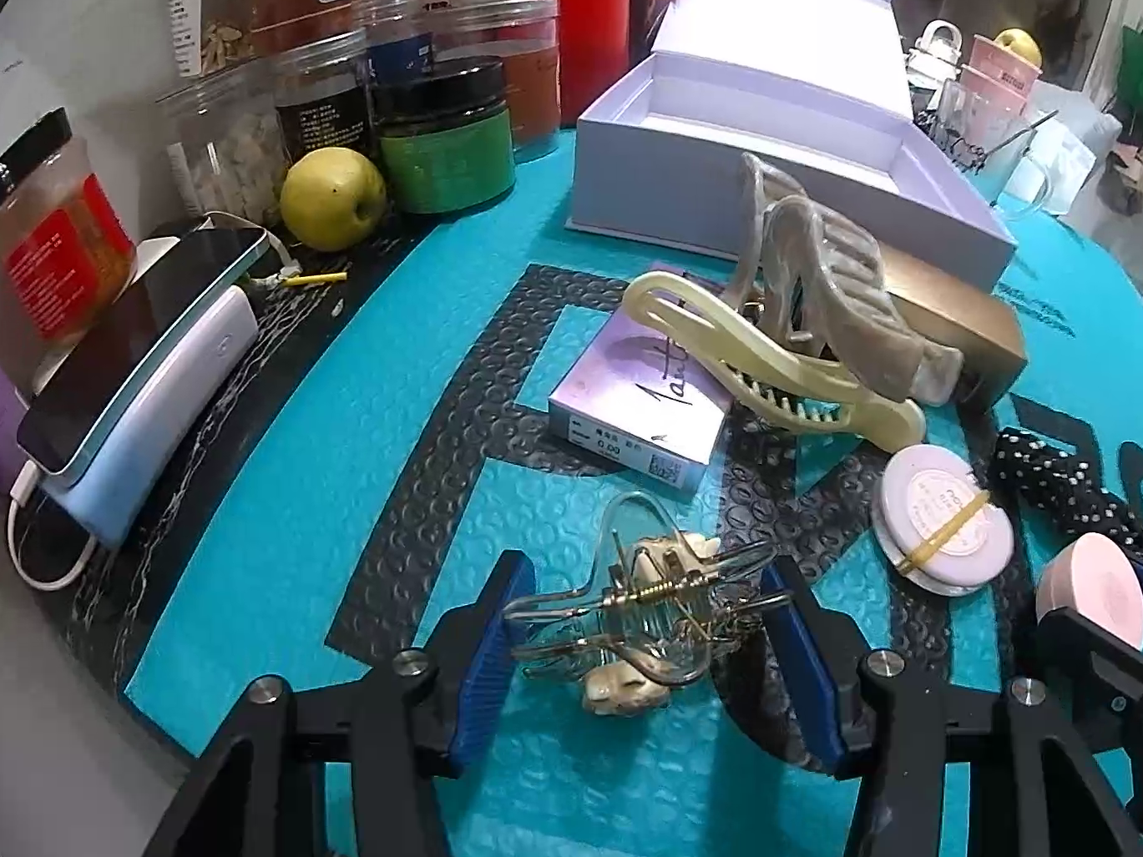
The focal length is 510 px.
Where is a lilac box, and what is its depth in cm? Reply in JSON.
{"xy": [637, 402], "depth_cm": 15.1}
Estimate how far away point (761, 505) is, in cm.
15.3
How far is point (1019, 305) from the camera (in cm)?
26.7
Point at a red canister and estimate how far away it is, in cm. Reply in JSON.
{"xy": [600, 63], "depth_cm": 30.4}
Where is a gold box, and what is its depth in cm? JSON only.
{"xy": [938, 304], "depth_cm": 17.4}
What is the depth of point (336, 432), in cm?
15.1
